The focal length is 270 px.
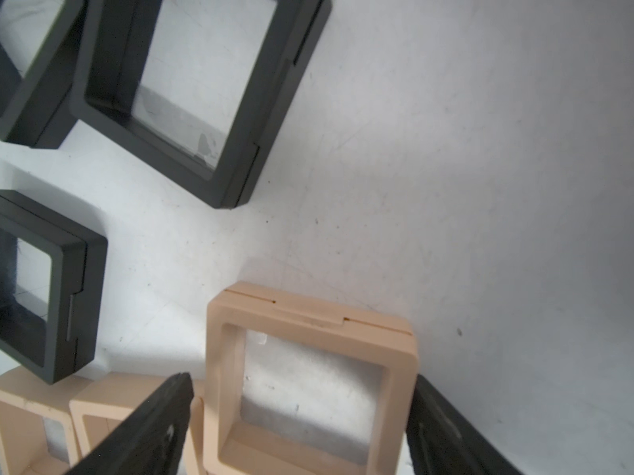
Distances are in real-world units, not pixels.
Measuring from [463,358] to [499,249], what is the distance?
36 mm

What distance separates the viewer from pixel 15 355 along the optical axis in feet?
0.392

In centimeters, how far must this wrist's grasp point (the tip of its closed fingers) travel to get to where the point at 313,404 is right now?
2.0

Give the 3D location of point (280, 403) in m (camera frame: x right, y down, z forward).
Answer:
(-0.016, 0.066, 0.113)

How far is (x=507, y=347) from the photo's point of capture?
0.297 ft

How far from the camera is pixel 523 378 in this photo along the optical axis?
9.1cm

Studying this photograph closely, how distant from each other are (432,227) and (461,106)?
34mm

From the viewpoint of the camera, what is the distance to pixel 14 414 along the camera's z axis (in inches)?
5.45

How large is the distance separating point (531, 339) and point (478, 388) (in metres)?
0.023

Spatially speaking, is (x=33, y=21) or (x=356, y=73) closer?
(x=356, y=73)

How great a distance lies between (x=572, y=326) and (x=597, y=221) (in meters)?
0.029

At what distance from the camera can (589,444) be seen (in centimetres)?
9.1

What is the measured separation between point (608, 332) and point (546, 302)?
0.67 inches

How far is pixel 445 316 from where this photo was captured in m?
0.093

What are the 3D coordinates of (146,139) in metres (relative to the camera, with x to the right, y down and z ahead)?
(-0.060, -0.032, 0.089)

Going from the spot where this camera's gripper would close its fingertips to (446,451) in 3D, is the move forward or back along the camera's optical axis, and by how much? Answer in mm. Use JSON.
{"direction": "back", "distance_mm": 22}

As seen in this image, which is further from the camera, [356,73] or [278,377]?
[278,377]

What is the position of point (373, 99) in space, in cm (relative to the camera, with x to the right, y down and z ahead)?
(1.7, -4.0, 8.5)

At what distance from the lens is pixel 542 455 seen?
0.094 m

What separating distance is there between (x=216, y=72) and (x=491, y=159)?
0.306ft

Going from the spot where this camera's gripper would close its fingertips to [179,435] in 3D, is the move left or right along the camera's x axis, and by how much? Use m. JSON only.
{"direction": "left", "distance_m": 0.038}

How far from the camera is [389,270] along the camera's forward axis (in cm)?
9.4

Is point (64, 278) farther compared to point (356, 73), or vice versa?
point (64, 278)

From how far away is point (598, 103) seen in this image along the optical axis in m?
0.075

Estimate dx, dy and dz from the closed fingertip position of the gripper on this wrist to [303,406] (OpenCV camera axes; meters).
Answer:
(0.001, 0.015, 0.016)
